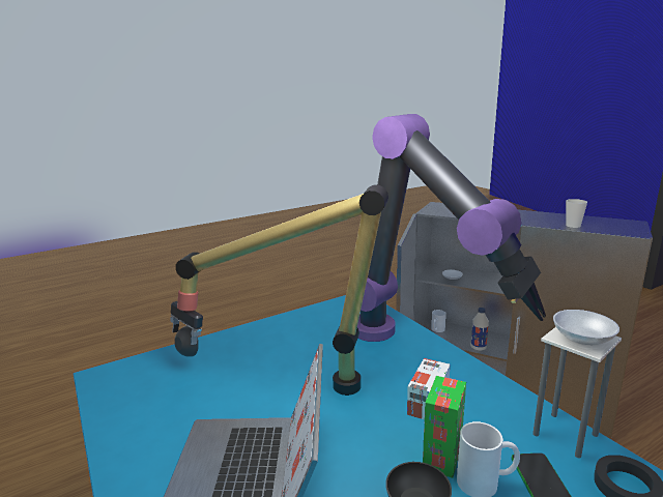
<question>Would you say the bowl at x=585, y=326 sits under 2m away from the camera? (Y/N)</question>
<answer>Y</answer>
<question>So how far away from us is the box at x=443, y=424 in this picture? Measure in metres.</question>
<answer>That's 0.893m.</answer>
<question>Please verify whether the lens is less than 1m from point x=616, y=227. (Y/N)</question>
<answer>N</answer>
